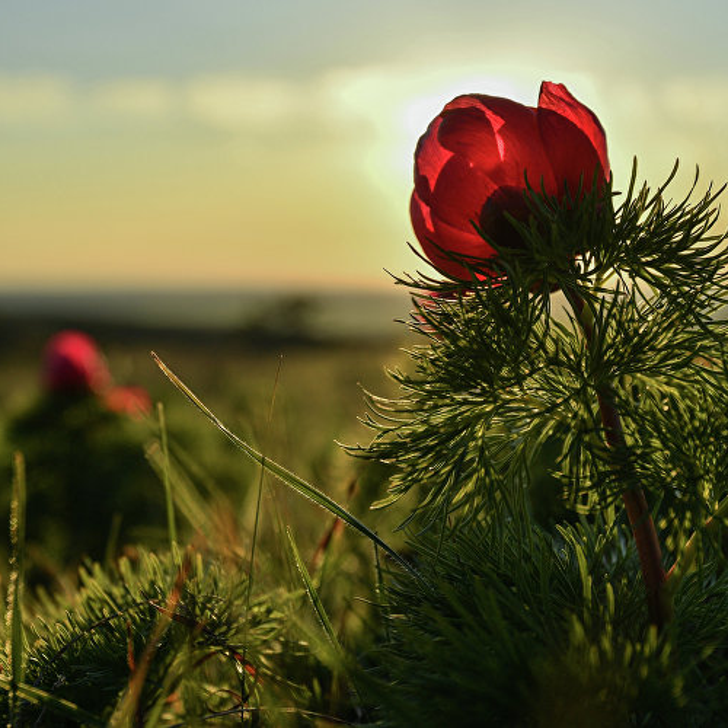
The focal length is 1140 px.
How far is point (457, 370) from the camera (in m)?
0.343
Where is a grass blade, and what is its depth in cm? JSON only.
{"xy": [283, 471], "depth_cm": 36.2}
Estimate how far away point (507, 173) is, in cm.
34.8
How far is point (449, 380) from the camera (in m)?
0.345
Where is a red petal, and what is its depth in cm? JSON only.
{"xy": [511, 143], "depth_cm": 34.5}
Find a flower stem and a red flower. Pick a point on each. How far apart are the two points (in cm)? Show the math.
Flower stem: at (634, 489), depth ≈ 34.4 cm
Red flower: at (498, 171), depth ≈ 34.8 cm
Difference across the image ≈ 10.5 cm
Depth difference = 34.8 - 34.4 = 0.4 cm
Straight-line distance = √(difference across the image² + depth difference²) = √(10.5² + 0.4²) = 10.5 cm
